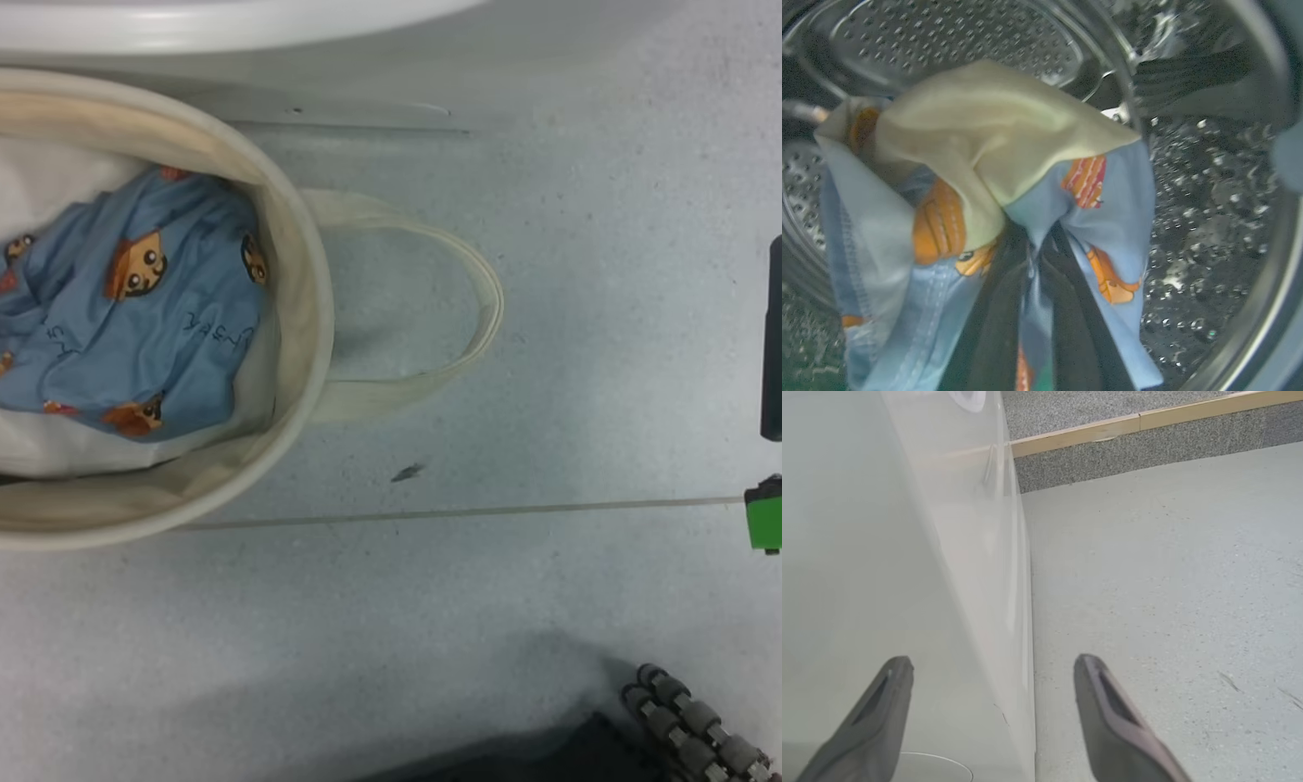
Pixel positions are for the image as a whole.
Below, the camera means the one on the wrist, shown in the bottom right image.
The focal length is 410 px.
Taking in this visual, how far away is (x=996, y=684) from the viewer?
292 mm

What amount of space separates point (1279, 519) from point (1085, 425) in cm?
38.3

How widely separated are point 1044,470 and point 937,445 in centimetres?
66.6

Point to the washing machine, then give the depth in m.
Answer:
(860, 519), 0.181 m

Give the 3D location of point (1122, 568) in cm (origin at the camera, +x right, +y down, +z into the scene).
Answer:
(12.7, -2.8, 69.7)

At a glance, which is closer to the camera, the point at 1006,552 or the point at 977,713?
the point at 977,713

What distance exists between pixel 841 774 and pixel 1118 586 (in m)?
0.624

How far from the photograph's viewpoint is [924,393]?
203 mm

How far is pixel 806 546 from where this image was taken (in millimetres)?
190

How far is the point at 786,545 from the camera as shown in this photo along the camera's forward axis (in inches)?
7.44

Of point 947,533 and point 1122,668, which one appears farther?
point 1122,668

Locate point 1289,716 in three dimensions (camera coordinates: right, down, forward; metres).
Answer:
(0.278, 0.149, 0.488)

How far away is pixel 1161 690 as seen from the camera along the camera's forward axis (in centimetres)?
53.2

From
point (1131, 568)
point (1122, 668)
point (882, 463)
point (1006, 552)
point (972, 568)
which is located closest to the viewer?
point (882, 463)

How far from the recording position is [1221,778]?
44.6 centimetres

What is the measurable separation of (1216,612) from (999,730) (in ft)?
1.338

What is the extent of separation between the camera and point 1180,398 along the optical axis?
849mm

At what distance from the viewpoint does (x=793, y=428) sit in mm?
151
